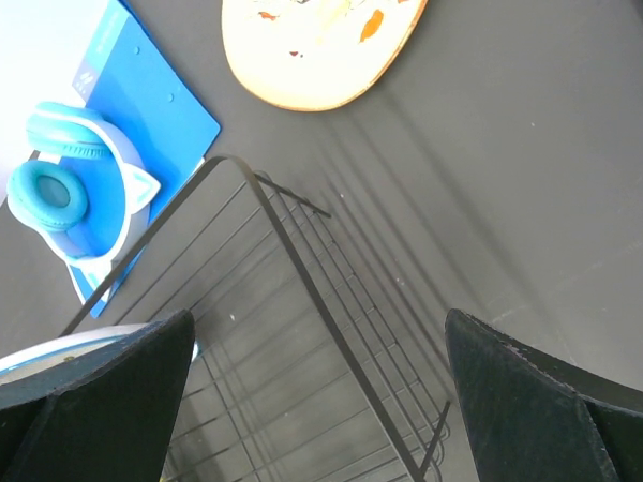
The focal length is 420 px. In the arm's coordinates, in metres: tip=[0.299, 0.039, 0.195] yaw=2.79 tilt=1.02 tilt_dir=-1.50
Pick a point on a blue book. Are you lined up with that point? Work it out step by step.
Blue book: at (149, 96)
Spot straight below the gripper: (460, 293)
Offset right in the picture ~ -0.335 m
Offset up in the picture ~ 0.204 m
Picture right, in the arm's axes = (cos(yaw), sin(yaw)) = (cos(2.79), sin(2.79)) = (-0.939, 0.344)
Picture up, in the arm's axes = (-sin(yaw), cos(yaw)) = (-0.344, -0.939)
Move = offset right * picture right + offset up * picture up = -0.335 * (-0.939, 0.344) + 0.204 * (-0.344, -0.939) = (0.244, -0.307) m
New position = tip + move = (0.299, 0.039) + (0.244, -0.307) = (0.543, -0.268) m
Length of the move = sqrt(0.244**2 + (-0.307)**2) = 0.392 m
Lined up (within 0.02 m)? 0.392 >= 0.02, so no
